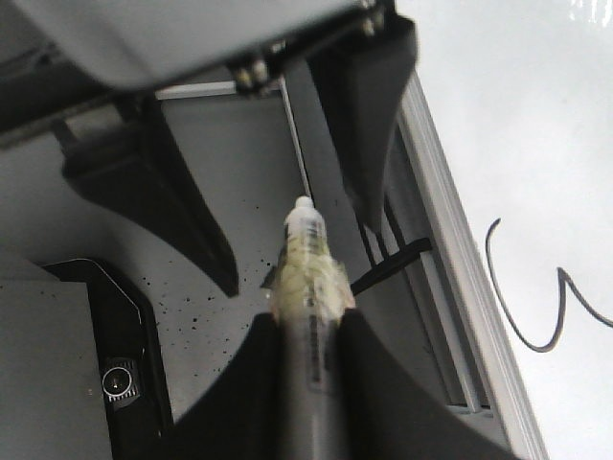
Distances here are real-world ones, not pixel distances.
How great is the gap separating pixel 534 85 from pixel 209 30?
0.830 feet

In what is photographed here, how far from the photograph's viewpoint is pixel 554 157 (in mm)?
265

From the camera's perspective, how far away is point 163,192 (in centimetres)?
12.0

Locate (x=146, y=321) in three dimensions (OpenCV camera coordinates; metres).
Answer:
(-0.327, 0.202, 0.938)

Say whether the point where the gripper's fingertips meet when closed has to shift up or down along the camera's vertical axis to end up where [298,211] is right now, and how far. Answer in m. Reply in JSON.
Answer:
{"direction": "up", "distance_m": 0.035}

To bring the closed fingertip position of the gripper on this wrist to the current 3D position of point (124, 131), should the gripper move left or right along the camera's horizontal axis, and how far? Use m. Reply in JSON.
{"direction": "left", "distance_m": 0.045}

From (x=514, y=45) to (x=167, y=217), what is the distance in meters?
0.246

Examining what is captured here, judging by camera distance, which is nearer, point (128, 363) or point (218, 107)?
point (128, 363)

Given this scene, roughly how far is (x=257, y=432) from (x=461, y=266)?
253 millimetres

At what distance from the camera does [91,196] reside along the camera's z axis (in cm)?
11.2

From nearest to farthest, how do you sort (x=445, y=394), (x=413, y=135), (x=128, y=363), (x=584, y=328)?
(x=584, y=328) → (x=413, y=135) → (x=445, y=394) → (x=128, y=363)

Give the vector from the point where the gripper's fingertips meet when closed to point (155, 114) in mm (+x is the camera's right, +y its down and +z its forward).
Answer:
(-43, -61, 12)

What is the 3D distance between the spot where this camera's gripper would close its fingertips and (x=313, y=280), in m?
0.017

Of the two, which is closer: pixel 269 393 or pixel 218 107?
pixel 269 393

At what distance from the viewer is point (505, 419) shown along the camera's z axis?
0.273 m

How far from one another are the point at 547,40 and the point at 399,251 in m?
0.228

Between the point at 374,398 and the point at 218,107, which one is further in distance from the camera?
the point at 218,107

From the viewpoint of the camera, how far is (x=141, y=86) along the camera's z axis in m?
0.080

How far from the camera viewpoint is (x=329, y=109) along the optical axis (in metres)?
0.151

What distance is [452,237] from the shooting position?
0.993 ft

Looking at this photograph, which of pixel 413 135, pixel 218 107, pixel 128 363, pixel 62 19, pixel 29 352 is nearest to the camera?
pixel 62 19

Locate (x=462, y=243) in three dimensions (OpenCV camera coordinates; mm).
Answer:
(97, 15, 299)

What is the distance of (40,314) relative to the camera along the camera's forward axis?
66.6 centimetres

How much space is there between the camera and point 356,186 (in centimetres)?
15.8

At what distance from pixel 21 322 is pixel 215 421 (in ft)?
2.182

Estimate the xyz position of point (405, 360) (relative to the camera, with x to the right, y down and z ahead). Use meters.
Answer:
(0.103, 0.153, 0.511)

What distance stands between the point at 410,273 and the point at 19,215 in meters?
0.961
